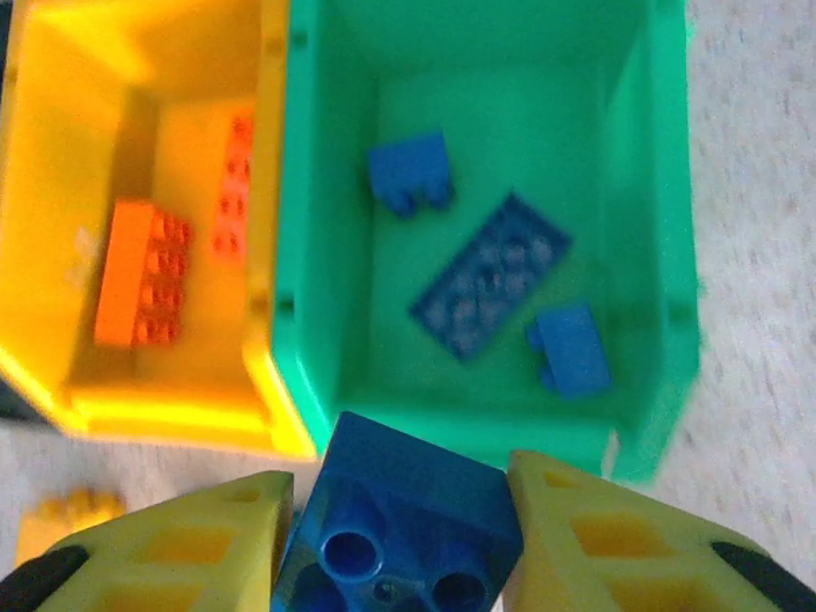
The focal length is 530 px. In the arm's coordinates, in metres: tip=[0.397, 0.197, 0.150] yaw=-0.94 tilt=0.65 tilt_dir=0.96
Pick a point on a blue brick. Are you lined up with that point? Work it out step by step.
Blue brick: at (403, 490)
Going straight down, the gripper lands at: (392, 489)
Error right in the picture ~ 0.007 m
Error up in the picture ~ 0.004 m
Picture right, in the arm's axes = (cos(yaw), sin(yaw)) = (cos(-0.94), sin(-0.94)) = (0.590, -0.808)
Picture up, in the arm's axes = (-sin(yaw), cos(yaw)) = (0.808, 0.590)
Move = error right * picture right + error up * picture up = 0.007 * (0.590, -0.808) + 0.004 * (0.808, 0.590) = (0.007, -0.003) m
Target = tip + move = (0.397, 0.197) + (0.007, -0.003) = (0.404, 0.194) m
Length of the move = sqrt(0.007**2 + (-0.003)**2) = 0.008 m
Lined up (within 0.02 m)? 0.008 < 0.02, so yes
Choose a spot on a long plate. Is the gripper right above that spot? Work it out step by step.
Long plate: at (490, 276)
Going straight down, the gripper lands at: (392, 489)
Error right in the picture ~ 0.012 m
Error up in the picture ~ 0.058 m
Picture right, in the arm's axes = (cos(yaw), sin(yaw)) = (cos(-0.94), sin(-0.94)) = (0.590, -0.808)
Picture up, in the arm's axes = (-sin(yaw), cos(yaw)) = (0.808, 0.590)
Move = error right * picture right + error up * picture up = 0.012 * (0.590, -0.808) + 0.058 * (0.808, 0.590) = (0.054, 0.025) m
Target = tip + move = (0.397, 0.197) + (0.054, 0.025) = (0.451, 0.222) m
Length of the move = sqrt(0.054**2 + 0.025**2) = 0.060 m
Lined up (within 0.02 m)? 0.060 >= 0.02, so no
